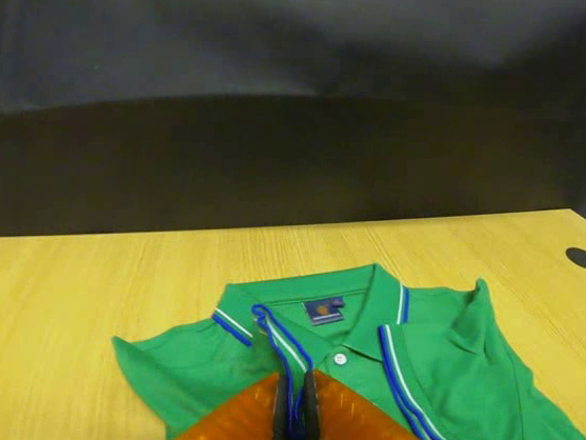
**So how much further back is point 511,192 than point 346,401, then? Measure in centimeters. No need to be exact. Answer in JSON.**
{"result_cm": 28}

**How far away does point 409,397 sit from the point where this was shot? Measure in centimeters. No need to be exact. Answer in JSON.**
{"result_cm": 19}

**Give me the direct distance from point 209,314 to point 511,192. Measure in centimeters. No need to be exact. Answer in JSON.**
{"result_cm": 42}

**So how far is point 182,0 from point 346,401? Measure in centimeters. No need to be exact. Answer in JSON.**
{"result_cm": 33}

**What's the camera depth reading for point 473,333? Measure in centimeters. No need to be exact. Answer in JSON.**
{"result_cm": 22}

